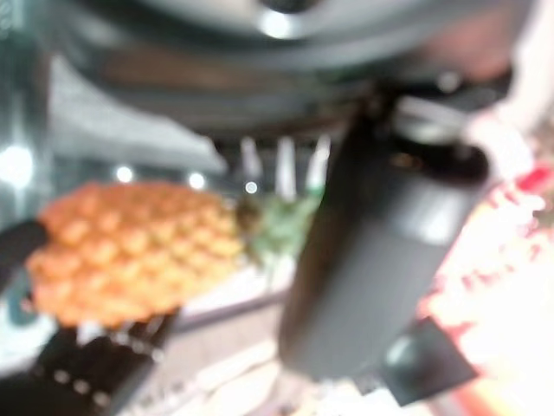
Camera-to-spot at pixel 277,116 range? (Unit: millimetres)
61 millimeters

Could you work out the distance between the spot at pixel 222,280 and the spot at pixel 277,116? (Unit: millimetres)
116 millimeters

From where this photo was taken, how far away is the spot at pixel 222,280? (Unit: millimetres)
154 millimeters

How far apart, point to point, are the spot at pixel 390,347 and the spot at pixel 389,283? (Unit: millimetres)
24 millimeters

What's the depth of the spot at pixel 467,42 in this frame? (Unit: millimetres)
35 millimeters

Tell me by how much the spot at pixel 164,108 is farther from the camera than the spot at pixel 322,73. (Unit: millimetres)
20 millimeters

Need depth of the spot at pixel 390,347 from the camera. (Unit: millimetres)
69 millimeters

